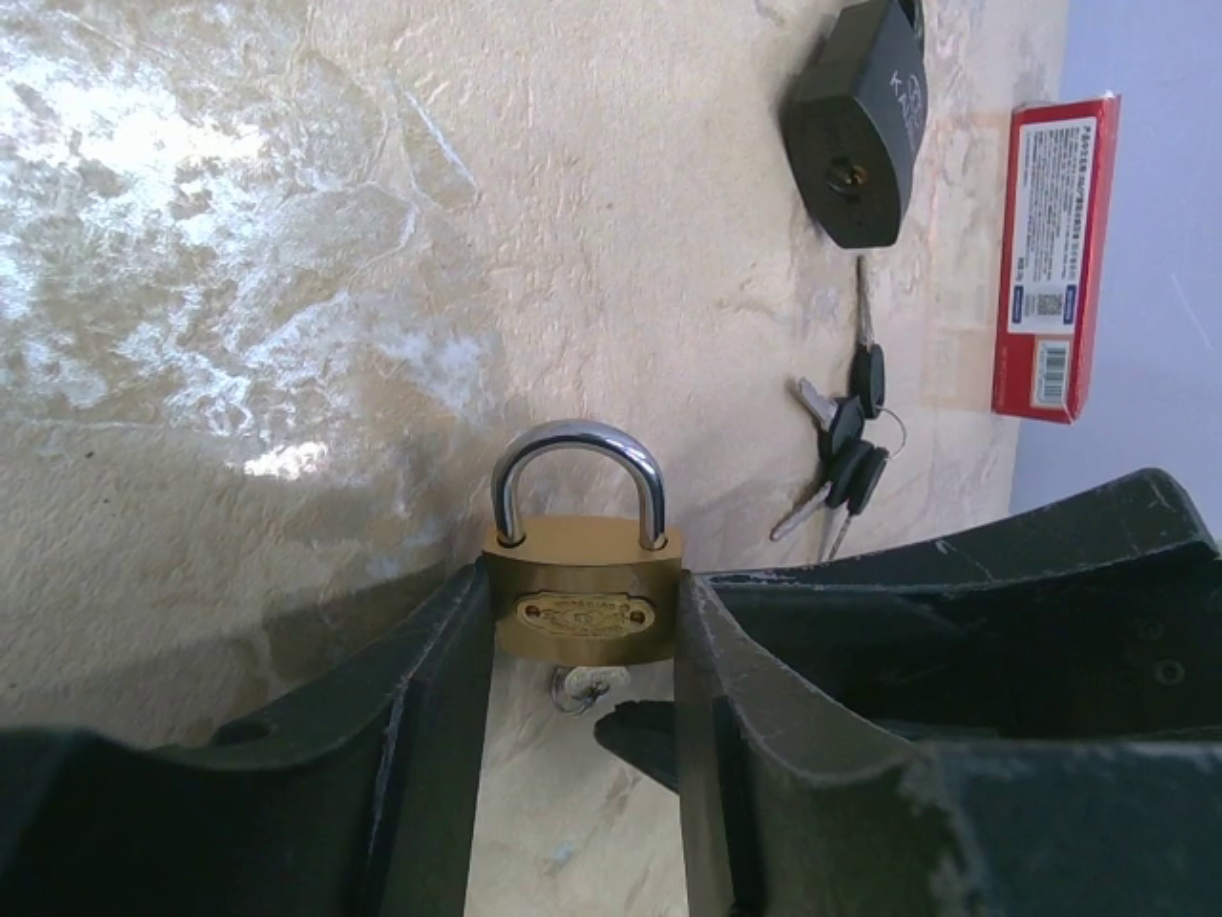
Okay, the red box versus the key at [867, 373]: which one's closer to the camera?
I'd say the key.

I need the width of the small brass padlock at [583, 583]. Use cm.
3.7 cm wide.

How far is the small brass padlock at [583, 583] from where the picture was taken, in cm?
13.6 cm from the camera.

